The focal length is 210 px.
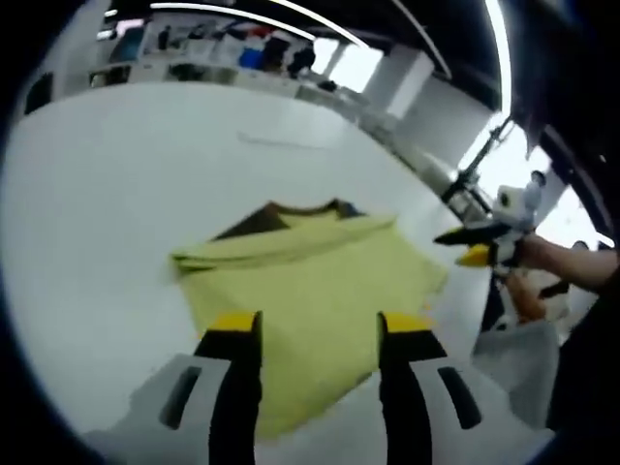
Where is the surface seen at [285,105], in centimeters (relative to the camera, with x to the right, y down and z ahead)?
(-13.8, -51.5, 75.9)

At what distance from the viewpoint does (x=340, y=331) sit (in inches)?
7.18

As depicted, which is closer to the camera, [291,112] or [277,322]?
[277,322]

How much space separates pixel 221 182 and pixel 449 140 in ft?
17.06

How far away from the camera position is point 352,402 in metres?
0.14

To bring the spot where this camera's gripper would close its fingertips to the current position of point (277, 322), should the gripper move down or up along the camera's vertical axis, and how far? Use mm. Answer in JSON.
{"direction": "down", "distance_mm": 32}

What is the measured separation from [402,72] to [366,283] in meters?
4.57

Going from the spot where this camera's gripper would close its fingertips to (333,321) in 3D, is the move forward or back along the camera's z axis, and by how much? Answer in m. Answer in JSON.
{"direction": "forward", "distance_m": 0.064}

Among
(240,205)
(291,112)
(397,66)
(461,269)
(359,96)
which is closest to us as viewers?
(240,205)

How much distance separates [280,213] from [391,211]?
278 mm

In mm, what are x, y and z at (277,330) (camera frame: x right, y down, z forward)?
(-34, 88, 157)

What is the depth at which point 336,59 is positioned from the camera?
5121 millimetres

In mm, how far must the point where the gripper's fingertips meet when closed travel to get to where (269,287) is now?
73

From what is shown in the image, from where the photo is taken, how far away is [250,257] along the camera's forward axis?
0.632 ft

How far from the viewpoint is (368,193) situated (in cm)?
45.3

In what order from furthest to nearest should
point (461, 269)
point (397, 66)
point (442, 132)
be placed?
point (442, 132) → point (397, 66) → point (461, 269)

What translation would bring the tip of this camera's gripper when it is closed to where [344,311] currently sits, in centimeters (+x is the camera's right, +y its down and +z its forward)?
(3.0, 3.8, 7.8)

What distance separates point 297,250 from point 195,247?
0.368 ft

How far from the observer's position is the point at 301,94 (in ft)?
7.91

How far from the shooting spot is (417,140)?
4.45 metres

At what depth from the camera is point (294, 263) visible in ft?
0.71

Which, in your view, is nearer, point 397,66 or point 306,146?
point 306,146

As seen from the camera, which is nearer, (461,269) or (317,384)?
(317,384)

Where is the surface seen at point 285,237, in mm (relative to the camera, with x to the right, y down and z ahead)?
(-37, 13, 233)

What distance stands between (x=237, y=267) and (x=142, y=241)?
108 mm

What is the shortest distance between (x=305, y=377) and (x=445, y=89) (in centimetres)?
577.5

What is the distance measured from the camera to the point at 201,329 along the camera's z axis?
0.427 feet
